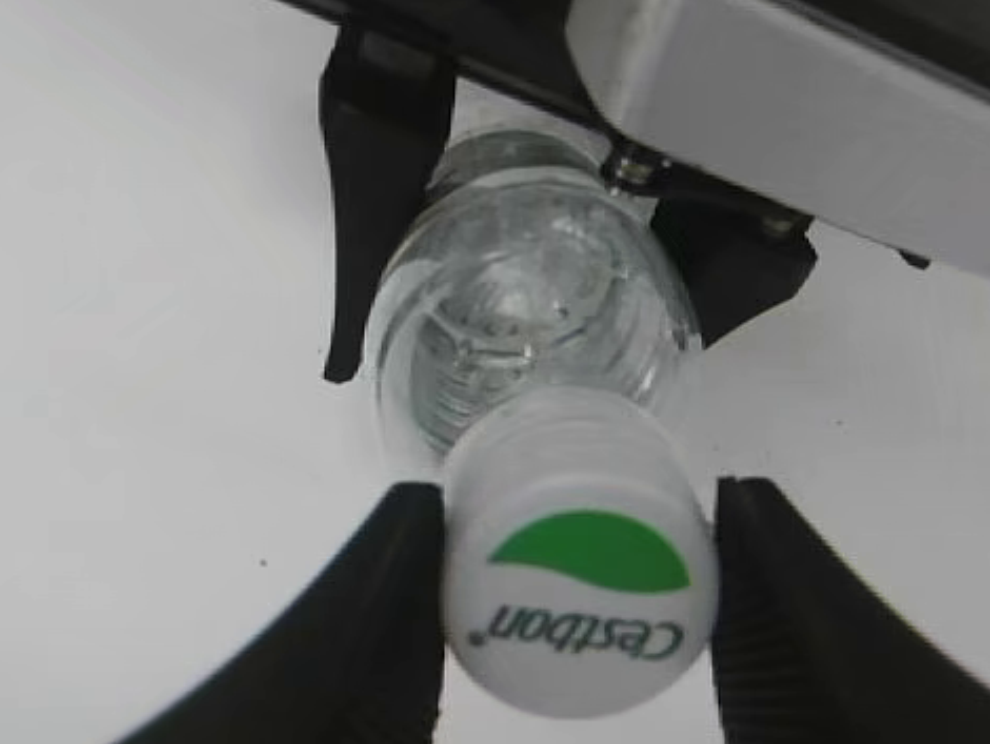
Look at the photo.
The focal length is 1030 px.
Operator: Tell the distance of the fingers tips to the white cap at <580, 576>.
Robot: roughly 1.3 cm
